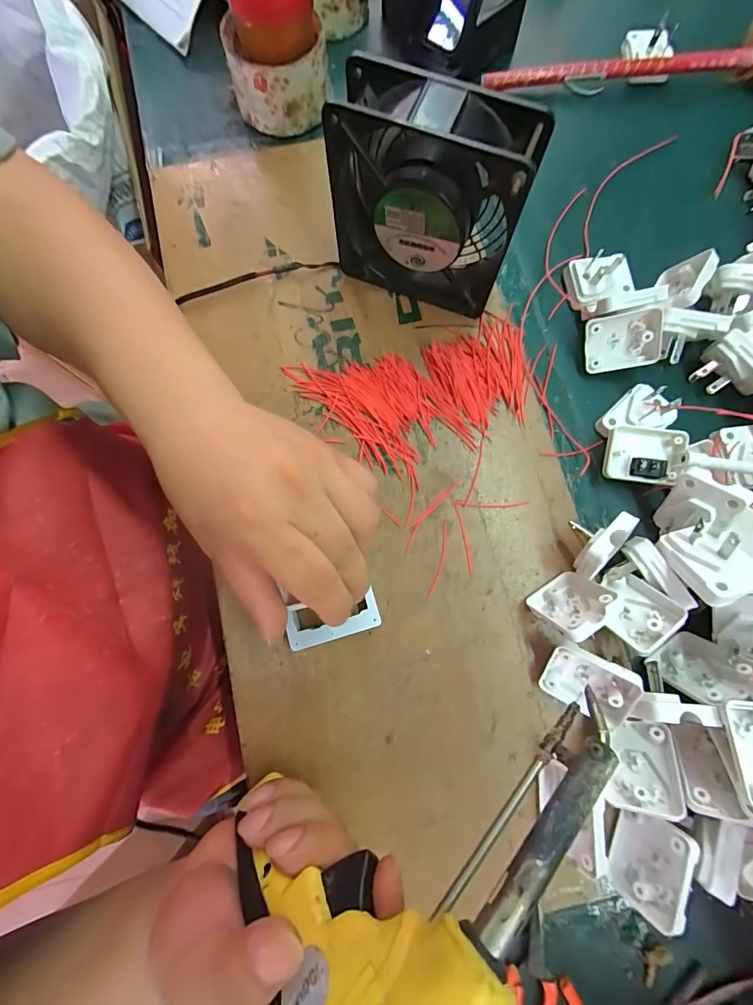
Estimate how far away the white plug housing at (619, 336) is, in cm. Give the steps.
Edge pixels: (583, 348), (663, 334)
Actual size ≈ 6.0 cm
Apparent size = √((663 - 583)² + (348 - 334)²) = 81 px
Focal length ≈ 400 px
Distance from the camera = focal length × actual size / apparent size = 400 × 6.0 / 81 = 29.6 cm
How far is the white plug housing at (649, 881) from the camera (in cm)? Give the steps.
Edge pixels: (672, 823), (652, 927)
Actual size ≈ 6.1 cm
Apparent size = √((672 - 652)² + (927 - 823)²) = 106 px
Distance from the camera = focal length × actual size / apparent size = 400 × 6.1 / 106 = 23.0 cm
